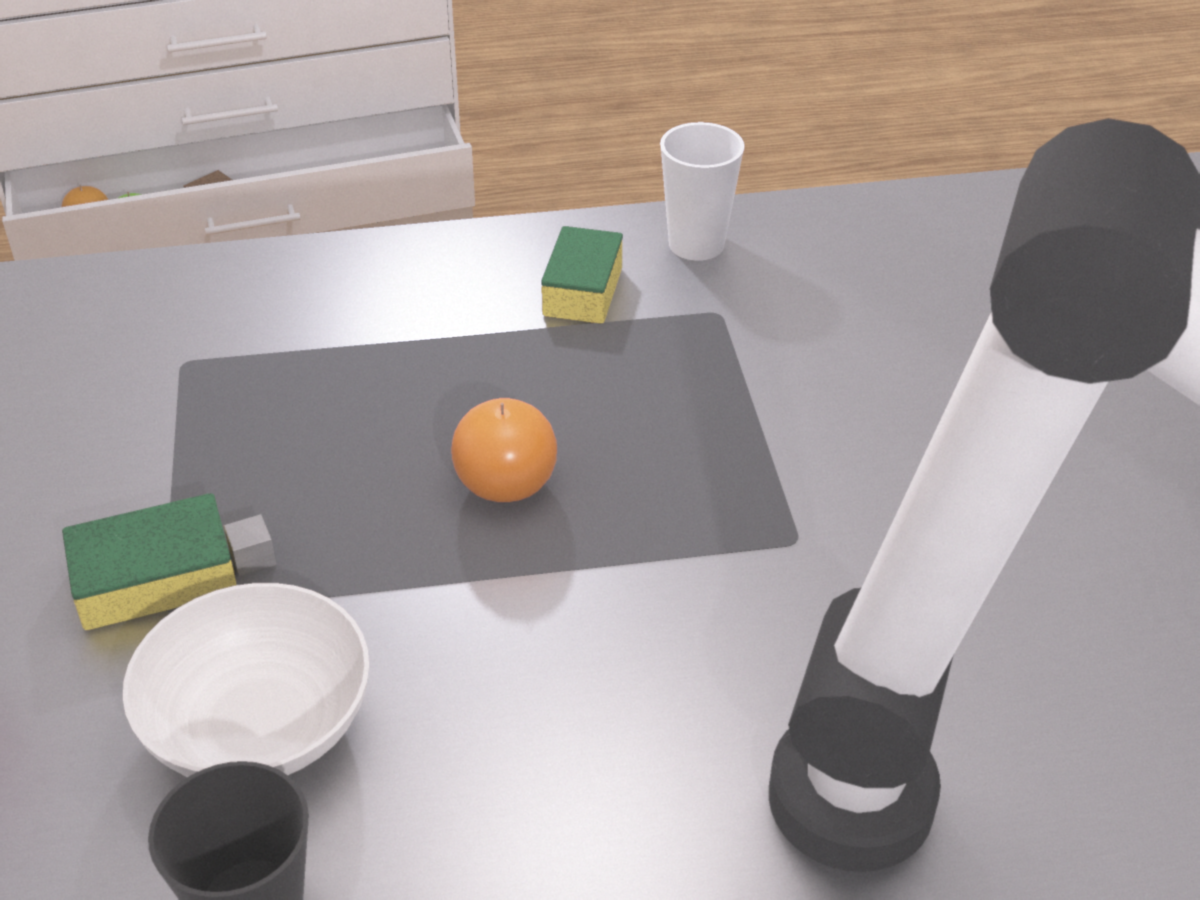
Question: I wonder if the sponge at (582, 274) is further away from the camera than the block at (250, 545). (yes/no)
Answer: Yes

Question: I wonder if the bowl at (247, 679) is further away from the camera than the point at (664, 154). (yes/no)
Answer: No

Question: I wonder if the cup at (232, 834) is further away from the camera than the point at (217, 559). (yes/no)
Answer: No

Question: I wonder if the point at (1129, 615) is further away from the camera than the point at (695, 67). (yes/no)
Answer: No

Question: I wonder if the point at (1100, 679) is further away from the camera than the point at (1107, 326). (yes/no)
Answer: Yes

